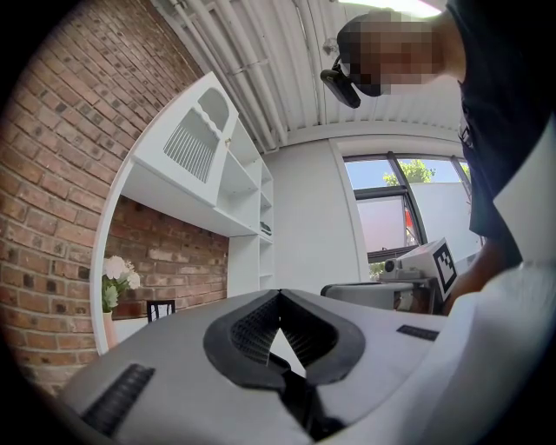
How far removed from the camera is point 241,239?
0.855m

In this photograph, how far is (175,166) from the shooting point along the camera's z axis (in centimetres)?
29.4

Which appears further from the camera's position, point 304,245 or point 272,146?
point 272,146

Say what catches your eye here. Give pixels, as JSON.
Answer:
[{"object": "brick wall", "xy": [61, 175]}]

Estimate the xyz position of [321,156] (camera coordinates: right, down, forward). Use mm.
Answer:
(583, -904, 1646)

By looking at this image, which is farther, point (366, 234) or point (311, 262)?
point (366, 234)

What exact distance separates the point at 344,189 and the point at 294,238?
0.799 m

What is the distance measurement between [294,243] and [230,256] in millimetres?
711

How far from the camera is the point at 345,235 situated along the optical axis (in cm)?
123.4

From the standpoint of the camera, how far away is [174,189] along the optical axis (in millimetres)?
322

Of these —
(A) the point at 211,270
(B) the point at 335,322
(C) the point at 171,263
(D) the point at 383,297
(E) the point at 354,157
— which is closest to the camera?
(B) the point at 335,322

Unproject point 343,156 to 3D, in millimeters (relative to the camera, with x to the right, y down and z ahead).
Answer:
(1040, -1081, 1870)

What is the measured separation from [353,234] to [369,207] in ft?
2.370

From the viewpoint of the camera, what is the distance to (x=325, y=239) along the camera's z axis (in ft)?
4.198

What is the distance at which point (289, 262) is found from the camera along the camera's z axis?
4.265 ft

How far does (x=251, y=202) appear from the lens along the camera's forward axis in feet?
2.974

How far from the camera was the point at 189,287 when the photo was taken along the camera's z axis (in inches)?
23.63

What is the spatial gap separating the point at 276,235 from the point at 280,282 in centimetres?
50.9
